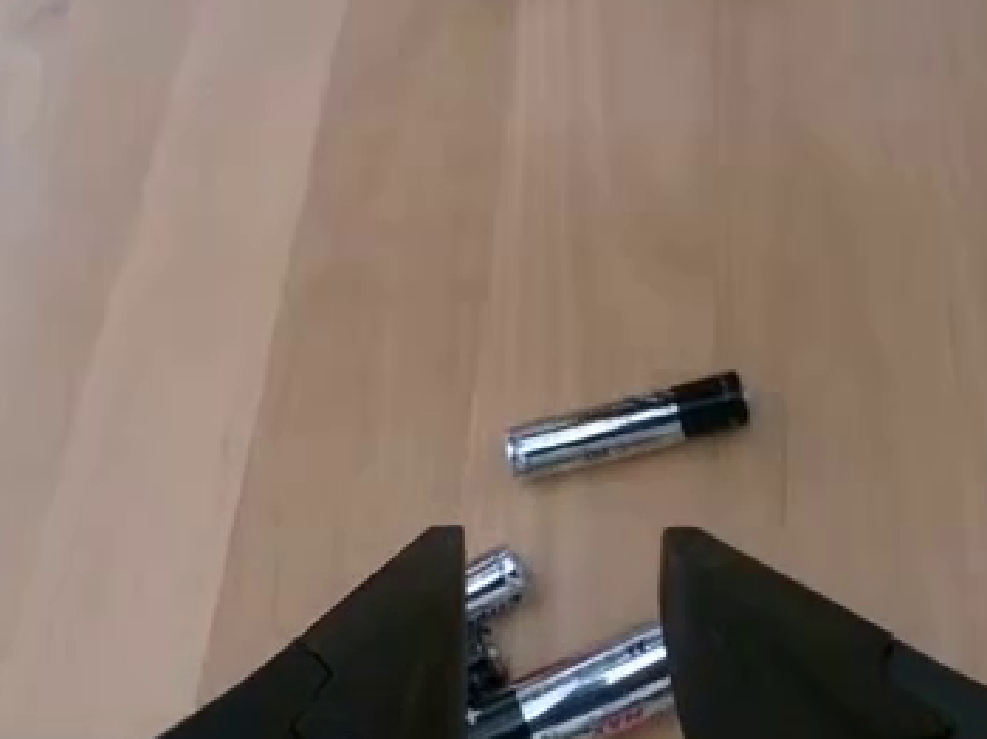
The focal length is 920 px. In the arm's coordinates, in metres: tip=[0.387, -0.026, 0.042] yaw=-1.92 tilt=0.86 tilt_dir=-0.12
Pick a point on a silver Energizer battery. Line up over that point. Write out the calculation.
Silver Energizer battery: pixel (596, 695)
Going straight down, the gripper lands at: (625, 649)
Gap right in the image ≈ -0.005 m
Gap up in the image ≈ -0.007 m
Image right, in the arm's axes = (cos(yaw), sin(yaw)) = (cos(-1.92), sin(-1.92)) = (-0.342, -0.940)
Image up, in the arm's axes = (-sin(yaw), cos(yaw)) = (0.940, -0.342)
Move = gap right · image right + gap up · image up = -0.005 · (-0.342, -0.940) + (-0.007) · (0.940, -0.342) = (-0.005, 0.007) m
Target = tip + move = (0.387, -0.026) + (-0.005, 0.007) = (0.382, -0.019) m
Distance to move = √((-0.005)² + 0.007²) = 0.009 m
Lined up to begin with (within 0.02 m)? 0.009 < 0.02, so yes
